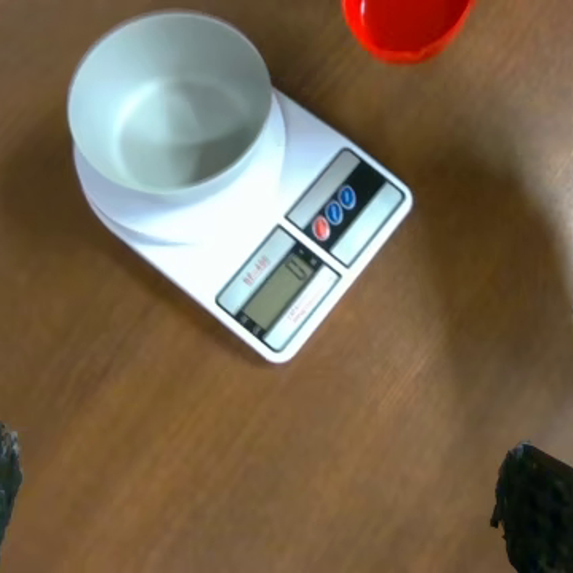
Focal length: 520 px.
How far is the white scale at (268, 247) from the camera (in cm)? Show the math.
Real size ≈ 15.1 cm
Opposite edges: (167, 275), (301, 107)
Size in pixels = √((301 − 167)² + (275 − 107)²) = 215 px
Depth = focal length × real size / size in pixels = 520 × 15.1 / 215 = 36.5 cm
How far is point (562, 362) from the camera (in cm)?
33.9
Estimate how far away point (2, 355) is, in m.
0.353
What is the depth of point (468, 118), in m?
0.385
